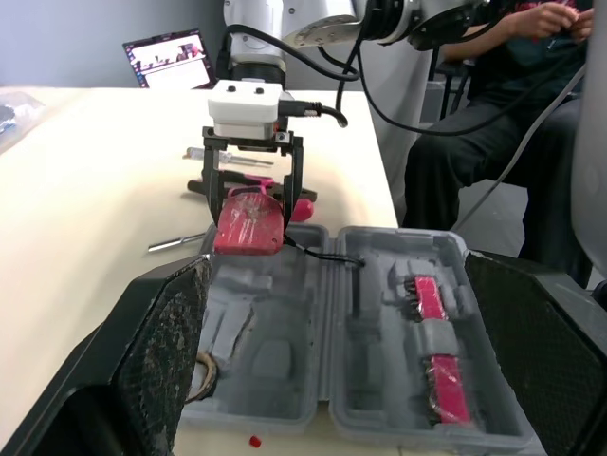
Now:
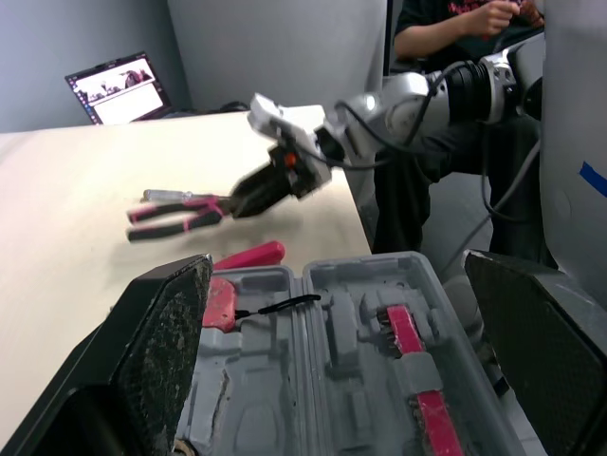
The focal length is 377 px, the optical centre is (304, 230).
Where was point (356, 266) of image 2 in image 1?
[391, 237]
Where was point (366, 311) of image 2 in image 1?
[394, 277]
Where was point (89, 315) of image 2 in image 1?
[131, 243]
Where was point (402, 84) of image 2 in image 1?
moved
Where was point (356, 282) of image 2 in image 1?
[386, 252]
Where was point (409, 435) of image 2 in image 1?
[419, 390]
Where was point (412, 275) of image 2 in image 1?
[445, 254]
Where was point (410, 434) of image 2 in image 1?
[420, 389]
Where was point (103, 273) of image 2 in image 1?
[148, 209]
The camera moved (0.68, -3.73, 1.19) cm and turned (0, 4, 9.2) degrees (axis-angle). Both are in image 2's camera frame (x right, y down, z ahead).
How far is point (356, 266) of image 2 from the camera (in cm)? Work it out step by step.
In image 1: (391, 237)
Lens distortion: small
With the camera's turn undone = (391, 237) rotated by (0, -4, -9.2) degrees = (364, 225)
Parallax in y = 225 − 266 = -41 px
Pixels from centre = 225 − 230 = -5 px
Depth = (focal length × move down − pixels from centre × move ahead) ÷ parallax = (377 × (-3.73) − (-5) × 1.19) ÷ (-41) = (-1406.21 − (-5.95)) ÷ (-41) = -1400.26 ÷ (-41) = 34.2 cm
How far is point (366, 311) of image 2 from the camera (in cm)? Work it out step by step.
In image 1: (394, 277)
Lens distortion: small
With the camera's turn undone = (394, 277) rotated by (0, -4, -9.2) degrees = (373, 264)
Parallax in y = 264 − 311 = -47 px
Pixels from centre = 264 − 230 = 34 px
Depth = (focal length × move down − pixels from centre × move ahead) ÷ parallax = (377 × (-3.73) − 34 × 1.19) ÷ (-47) = (-1406.21 − 40.46) ÷ (-47) = -1446.67 ÷ (-47) = 30.8 cm
